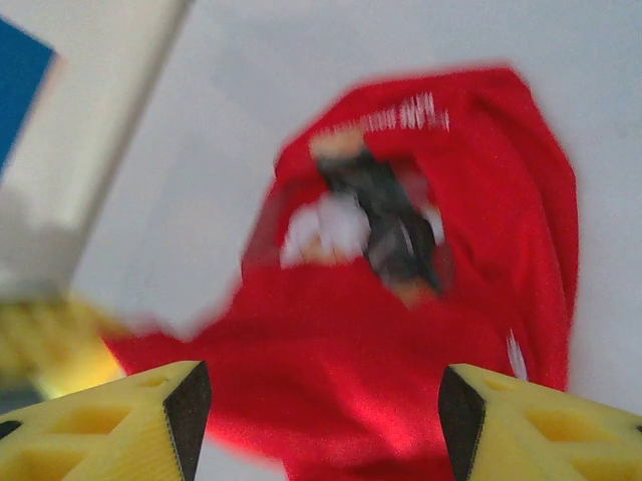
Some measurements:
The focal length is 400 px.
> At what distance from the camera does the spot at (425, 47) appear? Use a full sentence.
In camera coordinates, the spot at (425, 47) has a depth of 0.386 metres.
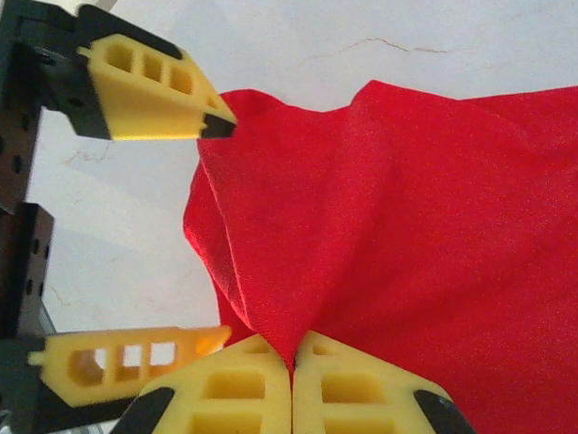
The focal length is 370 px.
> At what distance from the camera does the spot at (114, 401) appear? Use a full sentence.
In camera coordinates, the spot at (114, 401) has a depth of 0.112 metres.
